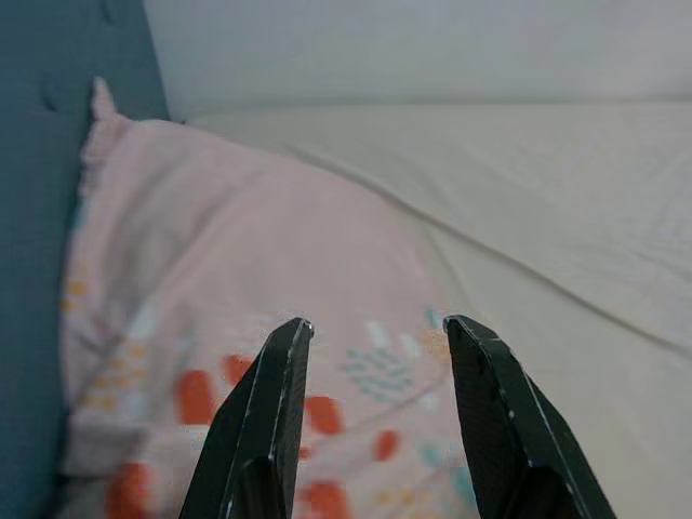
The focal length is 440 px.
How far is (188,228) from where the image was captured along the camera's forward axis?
14.17 inches

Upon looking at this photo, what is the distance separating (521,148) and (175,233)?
686 millimetres

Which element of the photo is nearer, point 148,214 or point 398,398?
point 398,398

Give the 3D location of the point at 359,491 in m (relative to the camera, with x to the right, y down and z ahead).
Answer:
(0.006, 0.130, 0.249)

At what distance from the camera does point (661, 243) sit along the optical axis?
0.672m

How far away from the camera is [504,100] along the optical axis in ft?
3.109

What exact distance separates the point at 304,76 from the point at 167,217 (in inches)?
22.63

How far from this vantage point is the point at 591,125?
35.35 inches

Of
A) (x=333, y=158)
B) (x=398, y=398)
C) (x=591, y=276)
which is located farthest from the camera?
(x=333, y=158)

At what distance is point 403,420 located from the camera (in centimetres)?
29.5

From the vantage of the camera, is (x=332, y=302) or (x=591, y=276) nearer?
(x=332, y=302)

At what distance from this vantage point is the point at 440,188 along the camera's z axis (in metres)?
0.719

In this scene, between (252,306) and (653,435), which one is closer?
(252,306)

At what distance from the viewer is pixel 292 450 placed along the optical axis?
0.278 feet

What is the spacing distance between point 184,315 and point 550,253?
516 mm

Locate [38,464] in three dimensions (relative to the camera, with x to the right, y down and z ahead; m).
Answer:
(-0.194, 0.128, 0.278)

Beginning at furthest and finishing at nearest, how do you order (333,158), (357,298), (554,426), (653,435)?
(333,158) → (653,435) → (357,298) → (554,426)

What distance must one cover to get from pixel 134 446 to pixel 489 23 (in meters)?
0.901

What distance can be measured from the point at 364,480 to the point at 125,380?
6.31 inches

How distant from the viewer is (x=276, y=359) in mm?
89

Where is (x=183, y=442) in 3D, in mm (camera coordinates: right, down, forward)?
(-89, 98, 238)

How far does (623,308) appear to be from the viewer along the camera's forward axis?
1.855 ft
